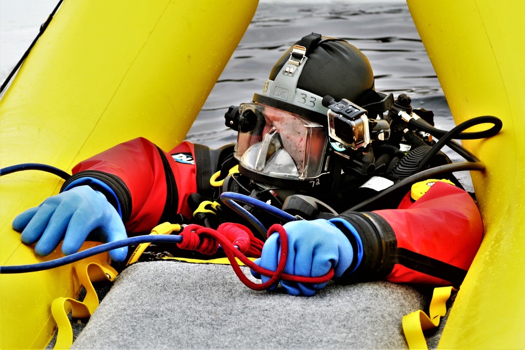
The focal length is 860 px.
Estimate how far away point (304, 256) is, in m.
1.295
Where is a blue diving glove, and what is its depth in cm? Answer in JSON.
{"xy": [71, 222], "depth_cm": 142.6}
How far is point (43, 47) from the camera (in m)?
1.846
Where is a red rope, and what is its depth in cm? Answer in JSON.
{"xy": [217, 237], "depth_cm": 134.2}
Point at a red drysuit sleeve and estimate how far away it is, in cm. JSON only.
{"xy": [144, 180], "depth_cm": 167.1}
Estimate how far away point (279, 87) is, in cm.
158.0
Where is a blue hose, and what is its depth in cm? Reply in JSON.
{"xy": [255, 204], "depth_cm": 139.6}
